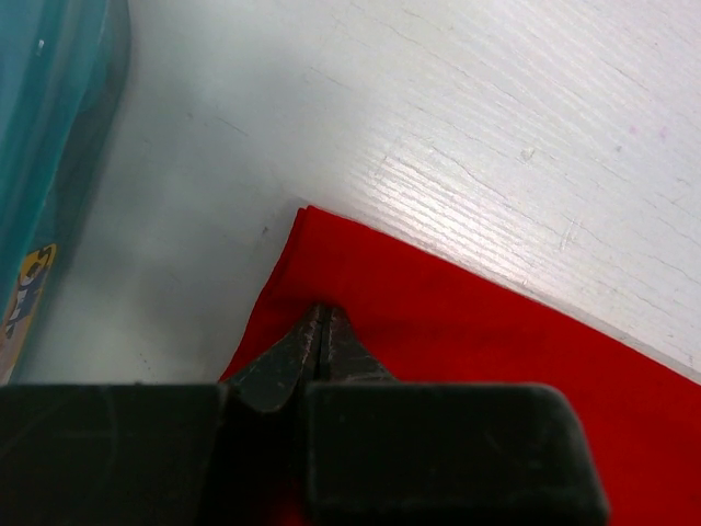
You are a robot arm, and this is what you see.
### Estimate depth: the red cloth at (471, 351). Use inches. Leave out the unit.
6.2

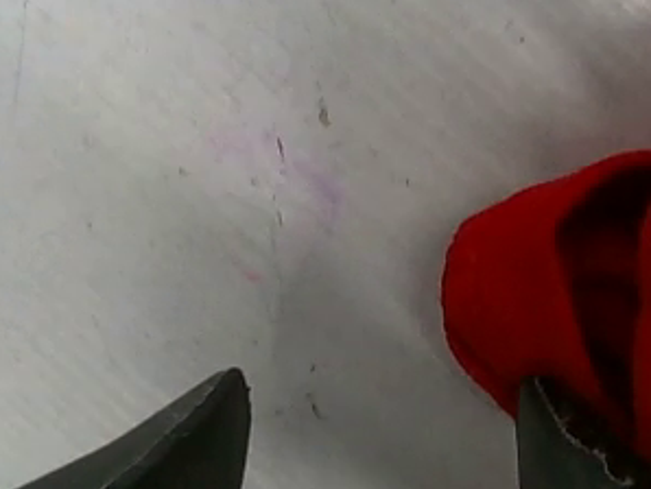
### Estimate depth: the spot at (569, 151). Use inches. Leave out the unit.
5.7

